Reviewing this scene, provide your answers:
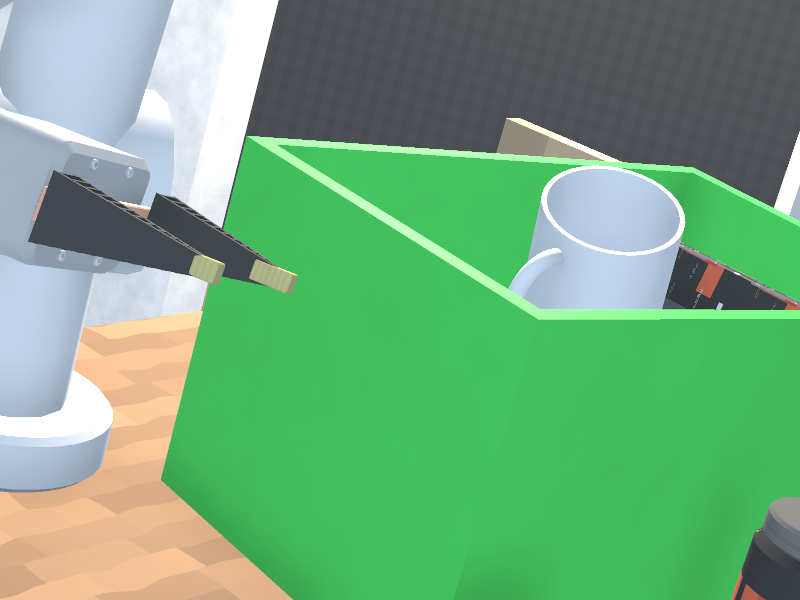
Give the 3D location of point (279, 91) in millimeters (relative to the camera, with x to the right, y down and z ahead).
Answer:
(-273, -472, 4525)

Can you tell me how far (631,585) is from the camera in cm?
109.0

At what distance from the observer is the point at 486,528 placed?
39.22 inches

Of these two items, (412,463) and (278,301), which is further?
(278,301)

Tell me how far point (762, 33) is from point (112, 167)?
357.7cm

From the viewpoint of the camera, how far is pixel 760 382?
1.09 metres

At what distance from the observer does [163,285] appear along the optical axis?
290.8cm

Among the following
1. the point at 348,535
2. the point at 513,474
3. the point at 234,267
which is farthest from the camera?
the point at 348,535

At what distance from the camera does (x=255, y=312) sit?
44.57 inches

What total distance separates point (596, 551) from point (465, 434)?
115mm

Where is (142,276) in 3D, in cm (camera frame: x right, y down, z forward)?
(-37.8, -3.4, 293.2)

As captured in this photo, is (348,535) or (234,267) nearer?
(234,267)

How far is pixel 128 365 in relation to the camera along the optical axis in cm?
136.5

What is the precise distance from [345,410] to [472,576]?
12.2cm

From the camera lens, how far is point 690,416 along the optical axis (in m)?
1.06

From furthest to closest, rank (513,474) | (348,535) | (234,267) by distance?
(348,535) > (513,474) > (234,267)

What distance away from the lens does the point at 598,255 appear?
112.2 centimetres

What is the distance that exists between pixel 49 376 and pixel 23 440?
0.146ft

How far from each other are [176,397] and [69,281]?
0.22 m

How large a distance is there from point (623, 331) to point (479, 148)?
3.49 m

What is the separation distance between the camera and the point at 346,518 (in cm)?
106.8

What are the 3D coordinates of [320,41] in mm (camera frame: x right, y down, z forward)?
(-178, -579, 4478)
